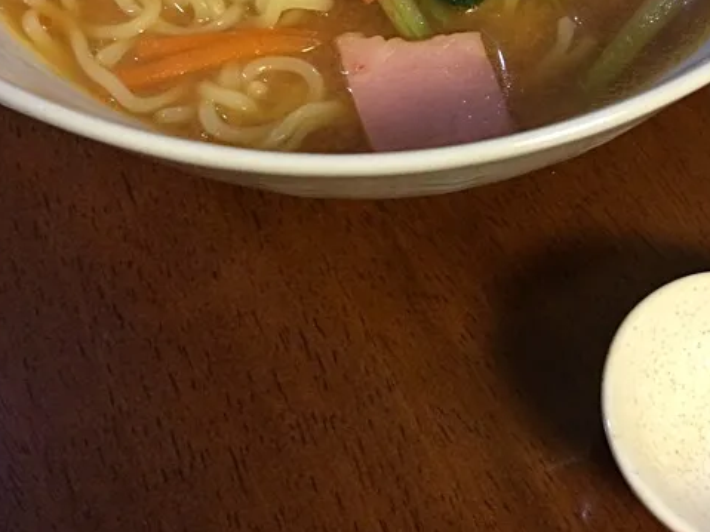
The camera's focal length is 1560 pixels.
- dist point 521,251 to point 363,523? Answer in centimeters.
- 5.7 centimeters
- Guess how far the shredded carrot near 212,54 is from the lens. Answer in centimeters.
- 29.6 centimeters
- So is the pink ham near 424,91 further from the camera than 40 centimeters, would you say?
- nope
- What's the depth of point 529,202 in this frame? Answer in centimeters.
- 29.2 centimeters
